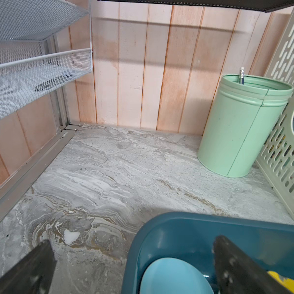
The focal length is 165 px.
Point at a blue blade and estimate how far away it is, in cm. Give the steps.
Pixel: (172, 277)
Edges: (142, 275), (203, 275)
Size in pixels = 203 - 142 = 61 px
True size ≈ 6.0 cm
Distance from the camera = focal length * true size / size in pixels = 165 * 6.0 / 61 = 16.2 cm
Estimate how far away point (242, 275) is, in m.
0.070
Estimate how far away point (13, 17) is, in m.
0.228
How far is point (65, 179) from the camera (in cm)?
29.3
